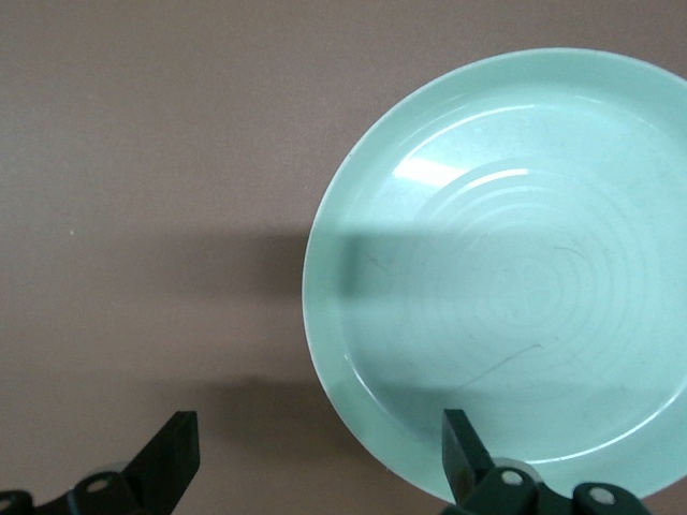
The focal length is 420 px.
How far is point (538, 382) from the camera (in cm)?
18.1
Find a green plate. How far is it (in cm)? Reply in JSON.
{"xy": [495, 274], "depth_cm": 17.6}
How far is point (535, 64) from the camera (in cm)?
16.0
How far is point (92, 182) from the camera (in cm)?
18.4
